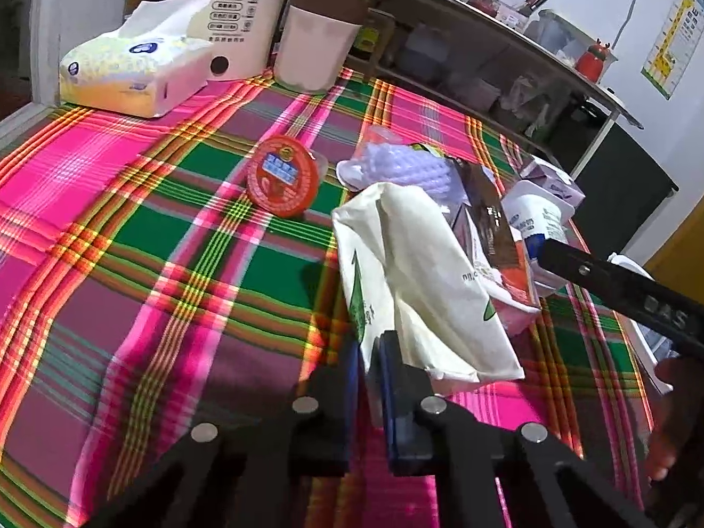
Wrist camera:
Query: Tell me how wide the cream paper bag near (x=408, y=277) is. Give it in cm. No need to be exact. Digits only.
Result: 5
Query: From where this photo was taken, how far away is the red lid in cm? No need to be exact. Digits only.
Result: 18
